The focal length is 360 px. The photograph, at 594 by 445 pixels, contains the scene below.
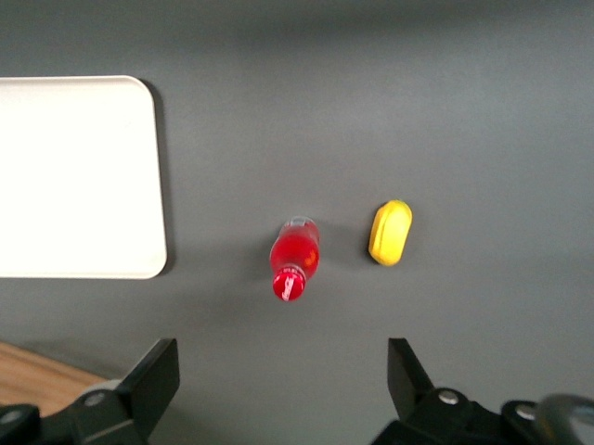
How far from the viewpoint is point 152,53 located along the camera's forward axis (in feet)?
1.46

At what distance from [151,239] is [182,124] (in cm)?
16.1

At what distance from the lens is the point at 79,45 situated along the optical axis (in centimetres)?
44.5

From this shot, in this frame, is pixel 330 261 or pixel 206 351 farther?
pixel 206 351

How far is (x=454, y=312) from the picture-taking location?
49.4cm

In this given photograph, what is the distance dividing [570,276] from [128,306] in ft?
2.02

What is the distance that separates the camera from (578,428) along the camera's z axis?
0.23 meters

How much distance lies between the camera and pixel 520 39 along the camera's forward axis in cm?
42.6

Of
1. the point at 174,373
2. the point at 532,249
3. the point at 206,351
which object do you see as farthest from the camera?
the point at 206,351

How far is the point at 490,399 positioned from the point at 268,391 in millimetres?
325

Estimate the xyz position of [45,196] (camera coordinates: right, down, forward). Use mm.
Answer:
(-347, -36, 481)

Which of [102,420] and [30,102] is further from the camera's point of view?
[30,102]

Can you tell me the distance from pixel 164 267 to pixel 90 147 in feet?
0.61

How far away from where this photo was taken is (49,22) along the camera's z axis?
441 mm

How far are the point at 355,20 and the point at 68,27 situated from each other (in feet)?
1.17

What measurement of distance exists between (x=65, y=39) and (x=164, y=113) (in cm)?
15.1

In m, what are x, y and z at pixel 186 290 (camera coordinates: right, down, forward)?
(-0.162, 0.096, 0.502)

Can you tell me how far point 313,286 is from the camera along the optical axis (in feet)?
1.62

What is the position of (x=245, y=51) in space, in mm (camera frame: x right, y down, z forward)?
(-69, -212, 439)

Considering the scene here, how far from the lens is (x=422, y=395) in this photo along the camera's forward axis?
10.2cm

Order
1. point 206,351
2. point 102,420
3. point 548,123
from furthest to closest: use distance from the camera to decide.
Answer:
1. point 206,351
2. point 548,123
3. point 102,420

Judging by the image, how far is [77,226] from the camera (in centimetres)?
48.8

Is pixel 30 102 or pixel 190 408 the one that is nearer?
pixel 30 102
